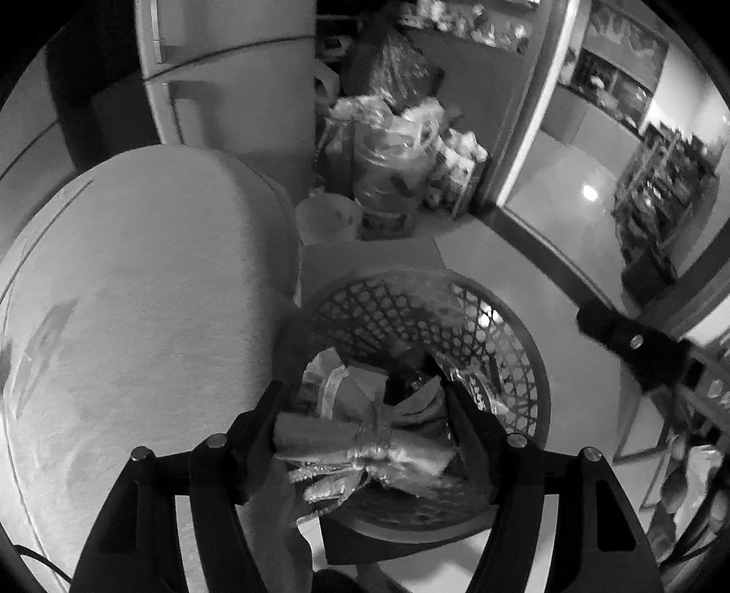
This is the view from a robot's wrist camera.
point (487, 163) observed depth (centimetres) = 98
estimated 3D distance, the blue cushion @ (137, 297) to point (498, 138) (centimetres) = 119
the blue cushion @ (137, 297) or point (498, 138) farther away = point (498, 138)
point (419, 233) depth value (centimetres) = 110
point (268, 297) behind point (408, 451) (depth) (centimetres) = 10
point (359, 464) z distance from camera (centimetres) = 9
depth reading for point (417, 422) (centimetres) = 10
